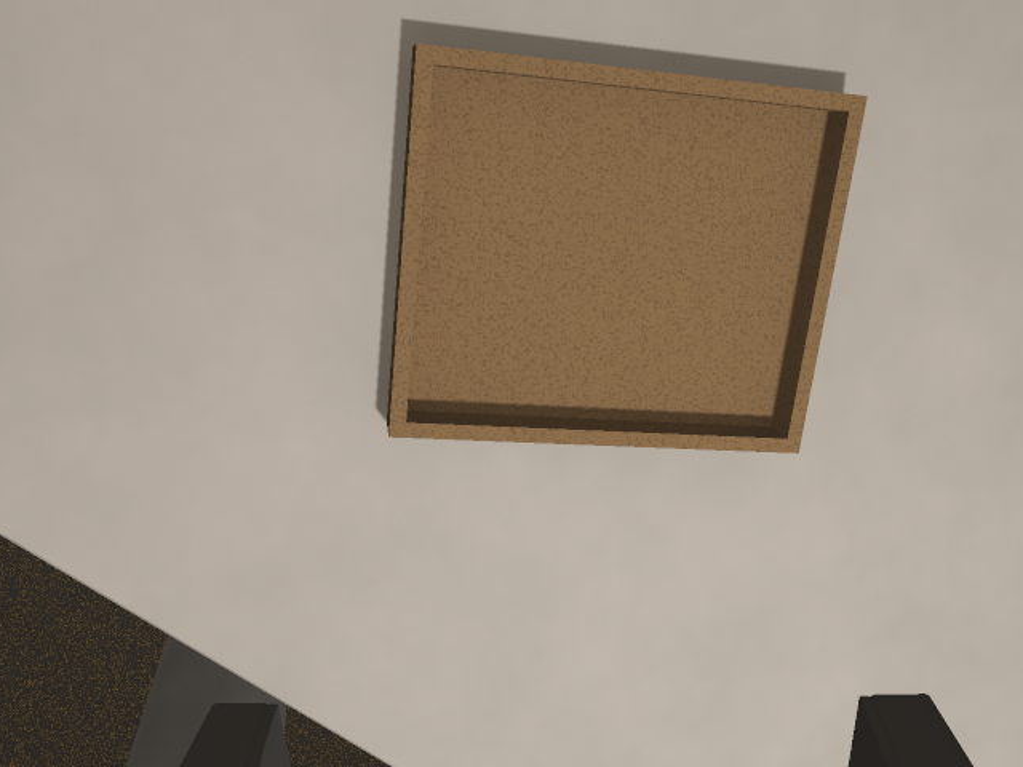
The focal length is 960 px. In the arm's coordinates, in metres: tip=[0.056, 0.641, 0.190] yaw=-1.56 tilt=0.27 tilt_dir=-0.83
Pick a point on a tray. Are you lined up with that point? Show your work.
Tray: at (613, 253)
Going straight down, the gripper lands at: (413, 308)
Gap right in the image ≈ 0.083 m
Gap up in the image ≈ 0.013 m
Image right, in the arm's axes = (cos(yaw), sin(yaw)) = (cos(-1.56), sin(-1.56)) = (0.011, -1.000)
Image up, in the arm's axes = (-sin(yaw), cos(yaw)) = (1.000, 0.011)
Move = gap right × image right + gap up × image up = 0.083 × (0.011, -1.000) + 0.013 × (1.000, 0.011) = (0.014, -0.083) m
New position = tip + move = (0.056, 0.641) + (0.014, -0.083) = (0.070, 0.558) m
Distance to move = √(0.014² + (-0.083)²) = 0.084 m
Lined up (within 0.02 m)? 0.084 ≥ 0.02, so no
